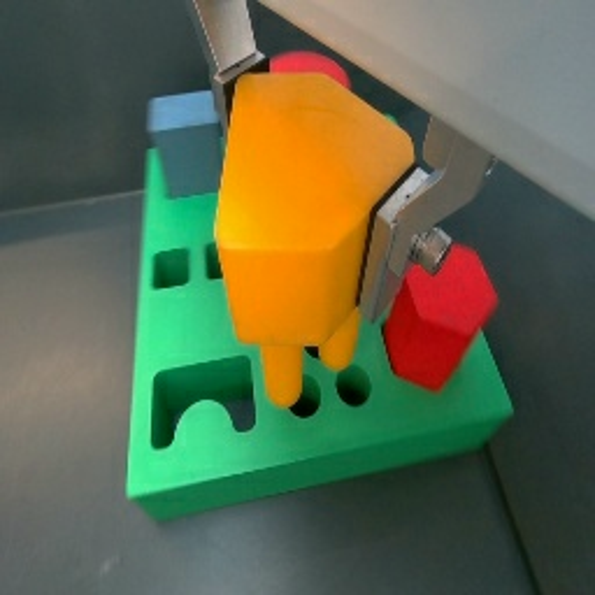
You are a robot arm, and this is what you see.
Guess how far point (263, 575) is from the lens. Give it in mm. 223 millimetres
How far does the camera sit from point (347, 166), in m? 0.105 metres
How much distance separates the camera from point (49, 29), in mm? 292 millimetres
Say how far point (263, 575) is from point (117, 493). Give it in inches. 4.2 inches
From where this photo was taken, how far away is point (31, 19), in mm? 287 millimetres
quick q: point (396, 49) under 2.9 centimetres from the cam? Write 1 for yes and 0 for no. 0
